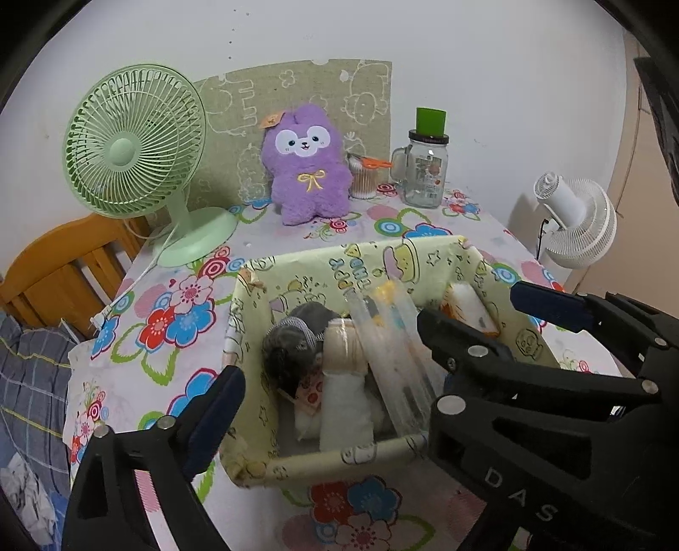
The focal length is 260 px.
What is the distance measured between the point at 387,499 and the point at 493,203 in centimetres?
76.0

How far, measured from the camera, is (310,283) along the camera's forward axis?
0.695 ft

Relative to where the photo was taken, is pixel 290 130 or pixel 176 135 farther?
pixel 290 130

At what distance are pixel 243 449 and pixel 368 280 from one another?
162 mm

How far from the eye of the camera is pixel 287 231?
0.41 meters

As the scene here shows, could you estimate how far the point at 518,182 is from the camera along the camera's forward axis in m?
0.59

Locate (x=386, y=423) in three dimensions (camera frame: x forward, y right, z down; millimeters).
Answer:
(174, 32, 93)

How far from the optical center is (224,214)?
1.401ft

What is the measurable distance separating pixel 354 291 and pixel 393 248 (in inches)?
1.98

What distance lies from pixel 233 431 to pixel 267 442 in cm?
4.3

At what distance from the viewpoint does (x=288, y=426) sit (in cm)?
18.5

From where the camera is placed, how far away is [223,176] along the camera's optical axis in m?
0.45

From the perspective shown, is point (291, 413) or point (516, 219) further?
point (516, 219)

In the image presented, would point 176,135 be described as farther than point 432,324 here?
Yes

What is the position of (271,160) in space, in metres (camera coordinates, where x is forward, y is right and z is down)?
(0.379, -0.117, -0.226)

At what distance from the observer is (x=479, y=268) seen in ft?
0.62

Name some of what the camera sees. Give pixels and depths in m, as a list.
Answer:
- white towel roll (346, 407): 0.159 m
- beige roll (346, 346): 0.173 m

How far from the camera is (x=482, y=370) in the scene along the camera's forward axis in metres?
0.07
